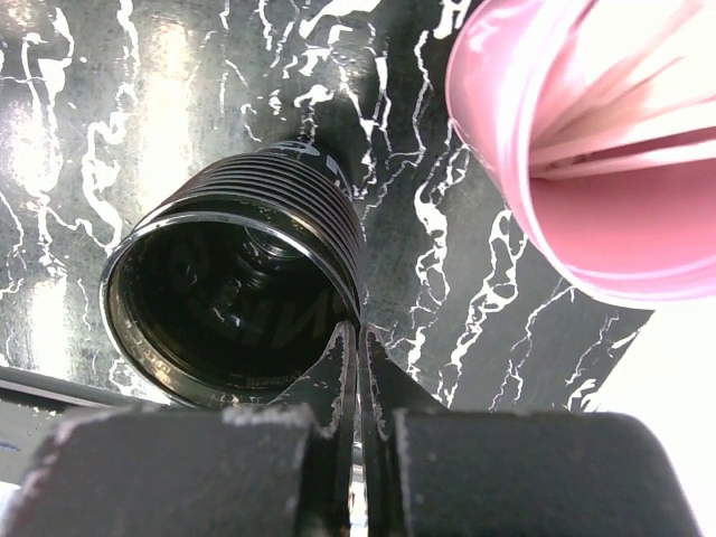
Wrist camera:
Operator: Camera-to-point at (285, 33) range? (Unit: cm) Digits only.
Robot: 24.2
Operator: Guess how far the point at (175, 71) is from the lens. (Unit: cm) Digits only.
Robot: 25.4
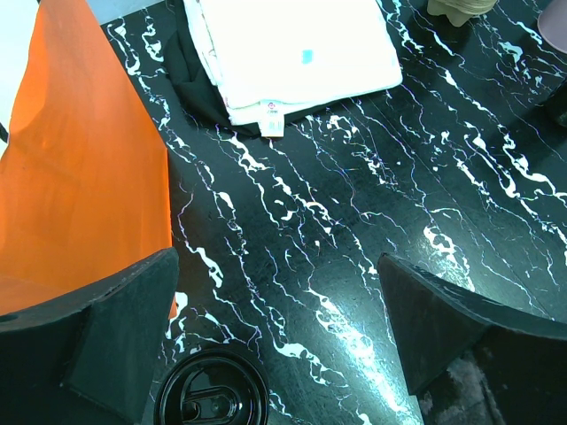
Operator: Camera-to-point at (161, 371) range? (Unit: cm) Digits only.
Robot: 35.4
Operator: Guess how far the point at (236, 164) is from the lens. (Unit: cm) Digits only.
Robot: 43.8
